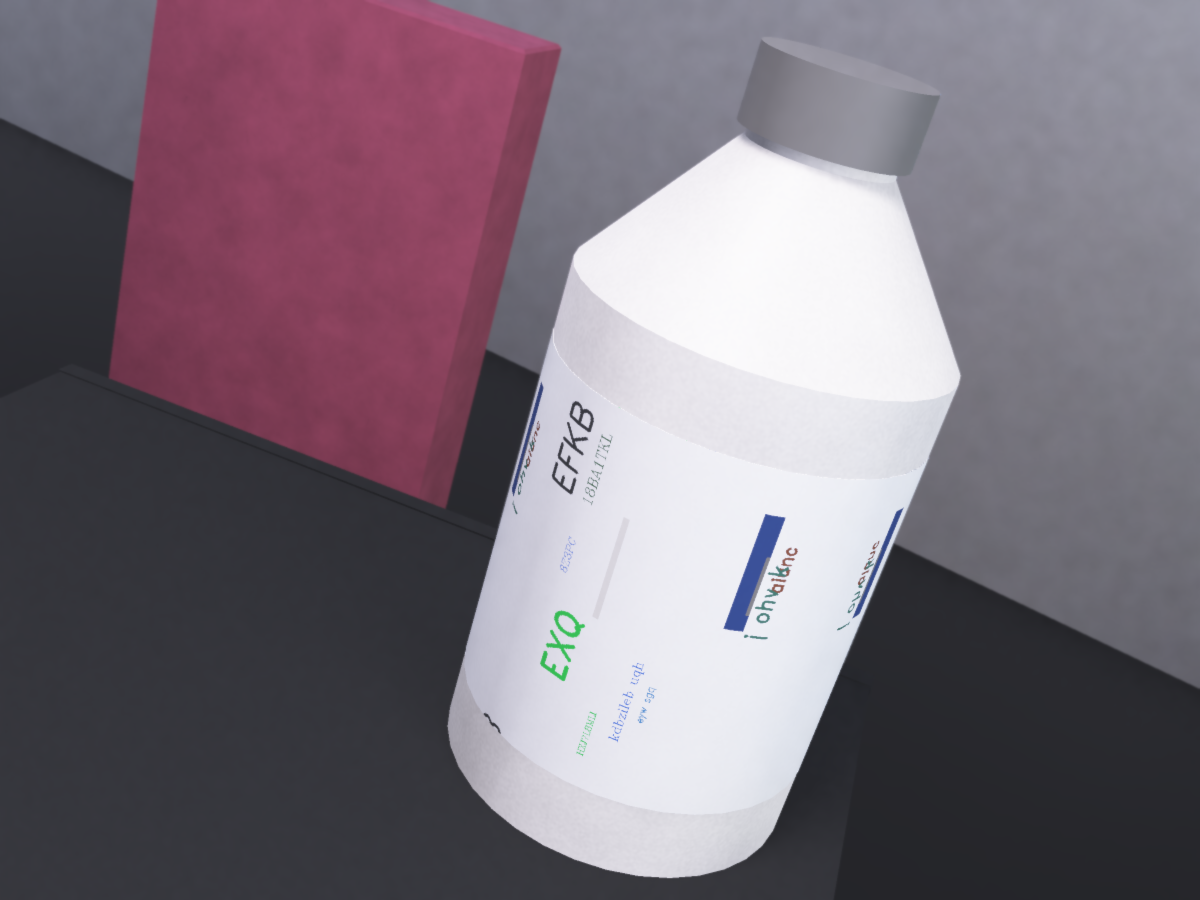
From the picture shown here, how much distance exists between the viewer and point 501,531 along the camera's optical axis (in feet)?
0.797

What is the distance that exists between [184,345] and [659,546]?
5.016 ft

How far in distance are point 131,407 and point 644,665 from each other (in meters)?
0.185

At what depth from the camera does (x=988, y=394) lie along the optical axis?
3304 millimetres

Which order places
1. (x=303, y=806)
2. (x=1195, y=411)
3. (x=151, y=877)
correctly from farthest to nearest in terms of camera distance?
(x=1195, y=411)
(x=303, y=806)
(x=151, y=877)

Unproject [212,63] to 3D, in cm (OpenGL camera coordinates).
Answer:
(-43.9, 43.8, -150.5)

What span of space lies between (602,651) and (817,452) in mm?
50

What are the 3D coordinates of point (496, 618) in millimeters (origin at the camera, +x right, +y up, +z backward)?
(-19, -30, -239)

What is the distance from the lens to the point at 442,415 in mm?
1586

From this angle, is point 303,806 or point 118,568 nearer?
point 303,806

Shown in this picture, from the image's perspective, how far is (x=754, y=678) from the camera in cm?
22.2

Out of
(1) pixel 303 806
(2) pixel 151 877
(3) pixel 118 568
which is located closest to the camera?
(2) pixel 151 877

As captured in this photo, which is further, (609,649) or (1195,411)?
(1195,411)

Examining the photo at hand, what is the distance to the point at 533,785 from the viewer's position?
0.236 meters

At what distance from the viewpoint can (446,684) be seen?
27.4cm

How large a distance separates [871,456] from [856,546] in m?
0.018

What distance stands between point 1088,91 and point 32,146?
11.188 ft

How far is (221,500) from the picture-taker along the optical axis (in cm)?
31.5

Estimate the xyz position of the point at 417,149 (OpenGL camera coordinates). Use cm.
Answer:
(-20.2, 33.2, -146.6)

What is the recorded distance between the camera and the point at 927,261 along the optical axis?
10.806 ft

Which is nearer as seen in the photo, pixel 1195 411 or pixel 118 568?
pixel 118 568

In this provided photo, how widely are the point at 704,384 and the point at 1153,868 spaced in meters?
2.655

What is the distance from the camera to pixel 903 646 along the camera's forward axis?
9.930 ft
